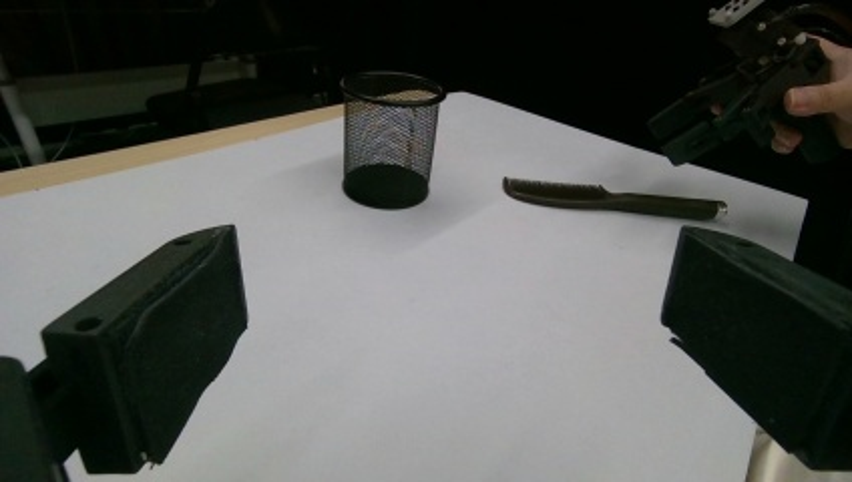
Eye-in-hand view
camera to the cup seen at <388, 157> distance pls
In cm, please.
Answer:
Looks like 36.5 cm.
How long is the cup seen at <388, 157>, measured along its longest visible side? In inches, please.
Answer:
About 4.9 in, I think.
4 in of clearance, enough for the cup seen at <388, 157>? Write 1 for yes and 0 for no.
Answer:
1
